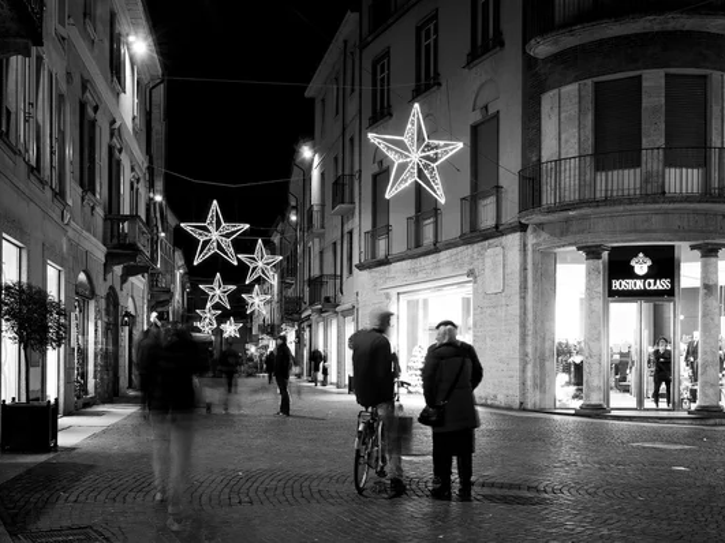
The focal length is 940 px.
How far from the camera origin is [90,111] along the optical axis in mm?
23227

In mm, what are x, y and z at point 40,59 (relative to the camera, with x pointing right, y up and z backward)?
(-6110, 4026, -17658)

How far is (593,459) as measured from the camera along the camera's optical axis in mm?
13419

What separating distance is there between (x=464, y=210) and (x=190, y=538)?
1993cm

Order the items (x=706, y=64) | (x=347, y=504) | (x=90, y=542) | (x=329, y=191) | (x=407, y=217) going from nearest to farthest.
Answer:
(x=90, y=542), (x=347, y=504), (x=706, y=64), (x=407, y=217), (x=329, y=191)

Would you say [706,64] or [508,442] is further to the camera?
[706,64]

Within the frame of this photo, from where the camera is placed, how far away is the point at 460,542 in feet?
24.7

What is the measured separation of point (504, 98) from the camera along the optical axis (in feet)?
81.3

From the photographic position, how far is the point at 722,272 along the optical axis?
75.6 feet

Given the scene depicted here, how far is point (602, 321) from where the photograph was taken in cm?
2253

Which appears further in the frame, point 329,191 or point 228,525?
point 329,191

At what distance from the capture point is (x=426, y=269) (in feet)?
96.0

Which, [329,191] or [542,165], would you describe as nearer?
[542,165]

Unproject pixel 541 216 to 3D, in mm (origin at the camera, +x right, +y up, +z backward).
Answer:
(4322, 1337, -22694)

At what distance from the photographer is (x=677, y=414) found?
22069 mm

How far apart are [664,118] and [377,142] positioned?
264 inches

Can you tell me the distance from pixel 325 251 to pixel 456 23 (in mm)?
19188

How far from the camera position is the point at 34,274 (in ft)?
56.1

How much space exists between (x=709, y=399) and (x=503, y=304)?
5553 millimetres

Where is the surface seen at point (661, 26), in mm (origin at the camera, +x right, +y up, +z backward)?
(6677, 5474, -21011)

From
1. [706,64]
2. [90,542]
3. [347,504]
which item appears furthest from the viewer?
[706,64]

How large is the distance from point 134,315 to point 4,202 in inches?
785

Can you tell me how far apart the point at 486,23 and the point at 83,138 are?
11.3 meters
